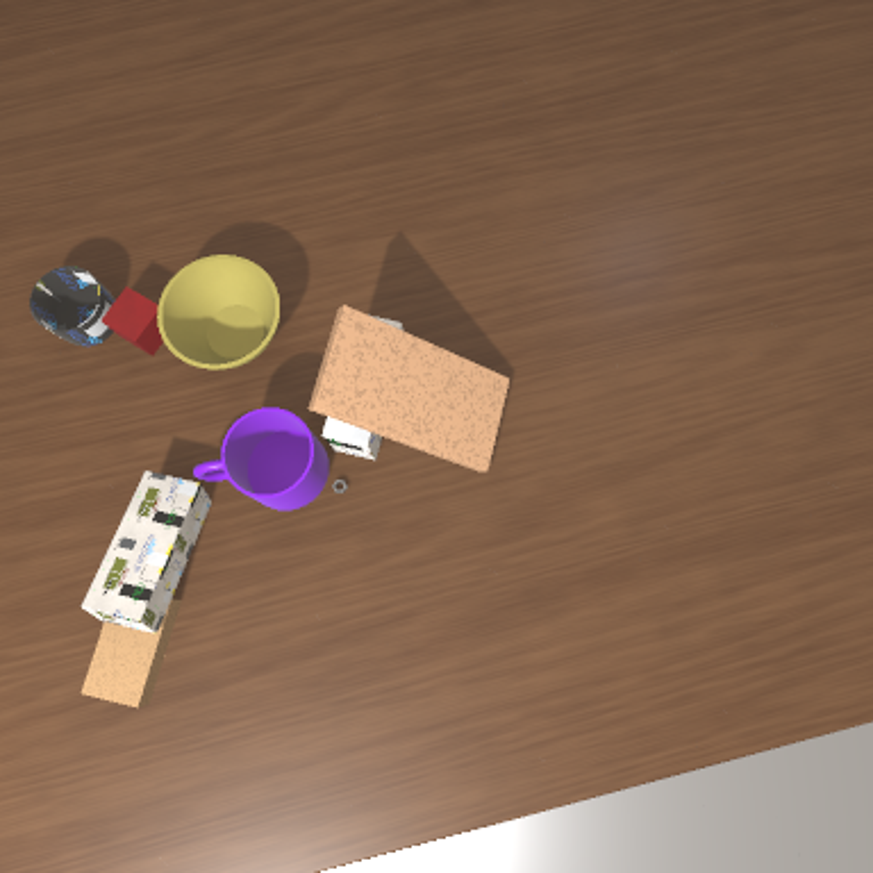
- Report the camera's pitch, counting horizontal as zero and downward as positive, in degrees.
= 76
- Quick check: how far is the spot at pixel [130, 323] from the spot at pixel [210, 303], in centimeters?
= 8
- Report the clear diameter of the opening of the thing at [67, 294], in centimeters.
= 7
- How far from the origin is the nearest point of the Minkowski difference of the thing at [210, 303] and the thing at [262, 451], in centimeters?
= 6
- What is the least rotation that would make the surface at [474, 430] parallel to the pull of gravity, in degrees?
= 58
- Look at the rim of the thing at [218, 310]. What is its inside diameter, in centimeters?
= 11
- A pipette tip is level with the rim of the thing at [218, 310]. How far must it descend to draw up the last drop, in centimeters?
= 6
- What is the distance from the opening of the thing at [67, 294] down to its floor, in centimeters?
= 4
